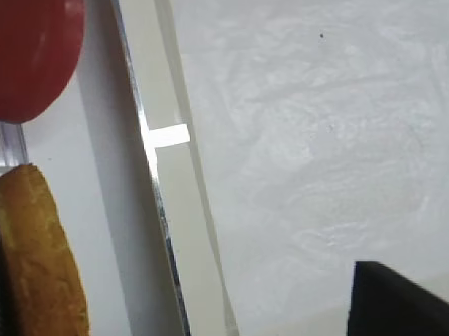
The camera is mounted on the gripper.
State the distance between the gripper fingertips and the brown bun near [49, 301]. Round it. Roughly 4 cm.
